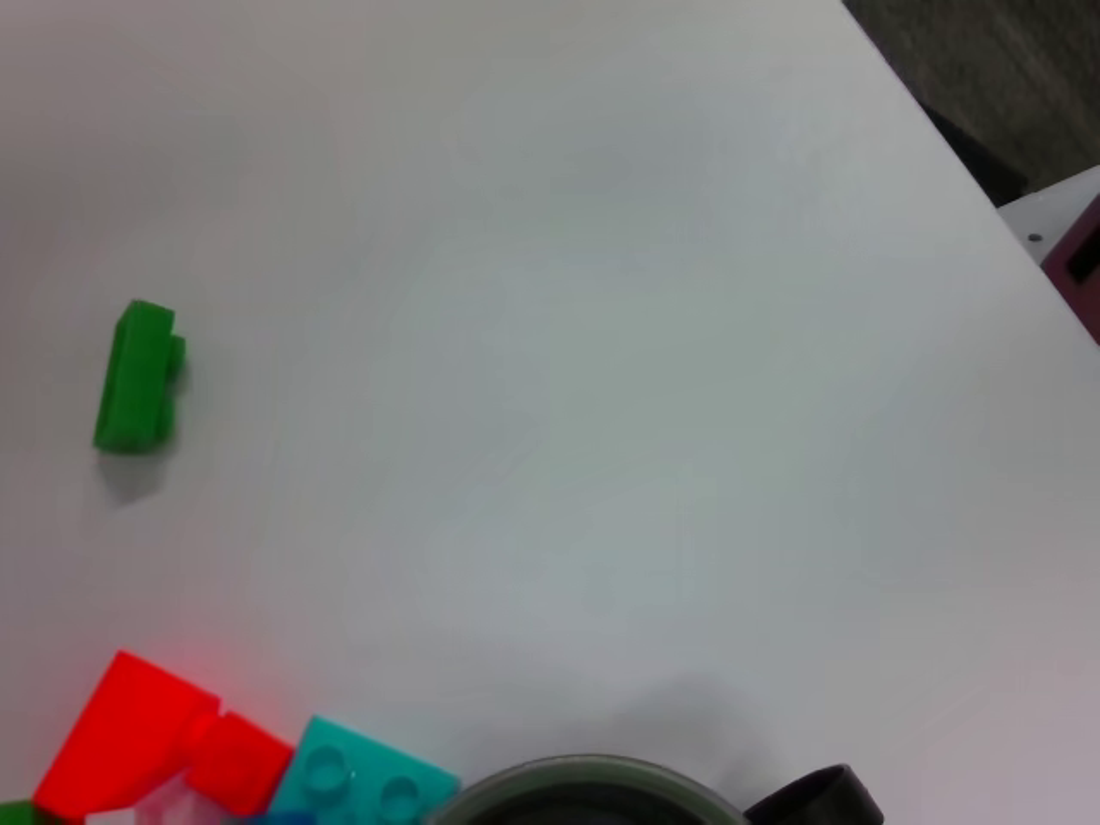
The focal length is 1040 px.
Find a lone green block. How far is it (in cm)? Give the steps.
Position in the image: (138, 375)
Edges: (129, 454), (158, 304)
Size in pixels = sqrt((158 - 129)^2 + (454 - 304)^2) = 153 px
Real size: about 3.4 cm
Distance from the camera = focal length * real size / size in pixels = 1040 * 3.4 / 153 = 23.1 cm
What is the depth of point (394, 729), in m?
0.214
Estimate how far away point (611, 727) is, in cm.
21.4
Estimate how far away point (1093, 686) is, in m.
0.216
